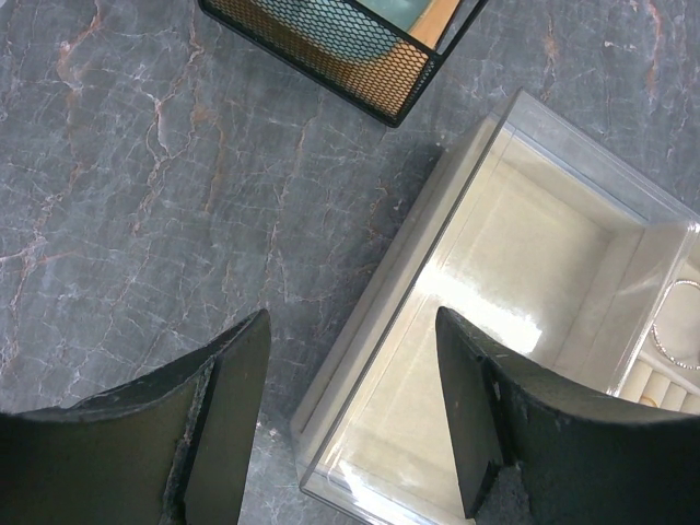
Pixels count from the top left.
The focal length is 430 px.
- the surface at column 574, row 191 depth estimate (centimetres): 28.0
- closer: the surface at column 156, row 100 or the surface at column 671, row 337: surface at column 156, row 100
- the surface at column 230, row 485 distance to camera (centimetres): 10.5
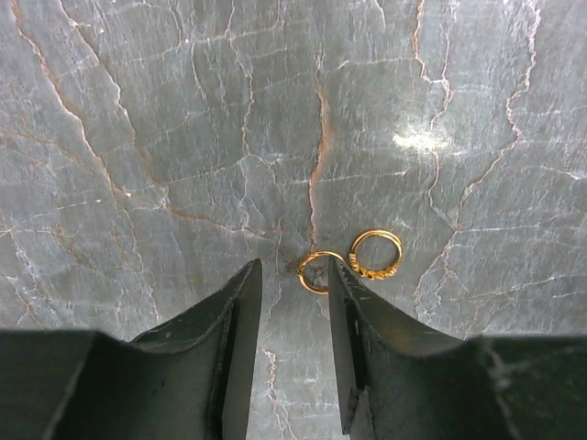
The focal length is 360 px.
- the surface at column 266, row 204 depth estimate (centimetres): 14.6
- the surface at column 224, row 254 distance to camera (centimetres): 15.8
